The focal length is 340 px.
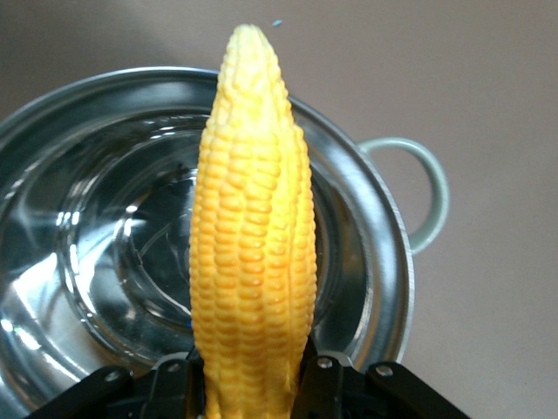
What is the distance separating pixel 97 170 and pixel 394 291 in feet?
0.607

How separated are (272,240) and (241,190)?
1.9 centimetres

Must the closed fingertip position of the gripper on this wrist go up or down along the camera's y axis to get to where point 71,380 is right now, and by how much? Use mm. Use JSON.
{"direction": "down", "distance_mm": 35}

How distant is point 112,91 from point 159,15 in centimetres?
14.9

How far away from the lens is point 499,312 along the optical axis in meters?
0.350

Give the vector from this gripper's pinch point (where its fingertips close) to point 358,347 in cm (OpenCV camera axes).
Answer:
(5.6, 2.0, 3.3)

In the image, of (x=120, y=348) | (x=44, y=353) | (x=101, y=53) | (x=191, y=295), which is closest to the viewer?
(x=191, y=295)

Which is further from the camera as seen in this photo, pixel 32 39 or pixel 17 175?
pixel 32 39

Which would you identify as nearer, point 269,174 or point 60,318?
point 269,174

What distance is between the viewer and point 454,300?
340mm

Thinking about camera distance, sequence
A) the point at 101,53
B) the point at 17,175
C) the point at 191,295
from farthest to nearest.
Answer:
the point at 101,53 > the point at 17,175 > the point at 191,295

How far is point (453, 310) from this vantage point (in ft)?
1.123

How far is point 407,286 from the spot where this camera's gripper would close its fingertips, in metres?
0.082

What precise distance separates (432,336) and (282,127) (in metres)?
0.322

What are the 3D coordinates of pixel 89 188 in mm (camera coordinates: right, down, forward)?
(-117, -14, 204)

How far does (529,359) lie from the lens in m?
0.367

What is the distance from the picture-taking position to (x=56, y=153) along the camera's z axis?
0.553 ft

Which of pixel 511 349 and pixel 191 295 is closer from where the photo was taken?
pixel 191 295

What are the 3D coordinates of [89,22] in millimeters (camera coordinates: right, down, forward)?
(-148, -146, 258)

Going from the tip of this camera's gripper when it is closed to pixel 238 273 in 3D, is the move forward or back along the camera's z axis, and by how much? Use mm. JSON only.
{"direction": "back", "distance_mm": 54}

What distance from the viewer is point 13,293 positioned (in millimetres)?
183

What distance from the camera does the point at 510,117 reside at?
0.309 meters

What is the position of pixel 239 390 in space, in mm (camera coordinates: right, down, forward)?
(-15, 62, 117)

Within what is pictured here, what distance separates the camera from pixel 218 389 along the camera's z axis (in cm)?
11.8

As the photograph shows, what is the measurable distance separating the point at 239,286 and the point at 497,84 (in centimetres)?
31.5

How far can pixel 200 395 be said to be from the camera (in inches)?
4.80
